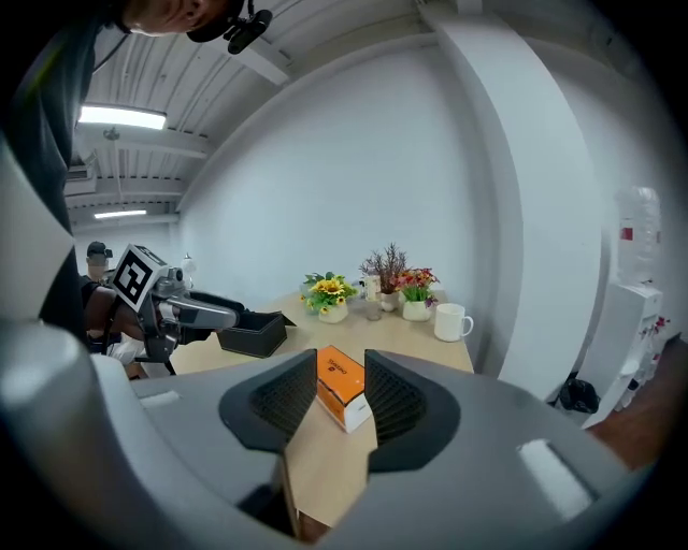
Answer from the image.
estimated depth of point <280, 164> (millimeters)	1224
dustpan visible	False.
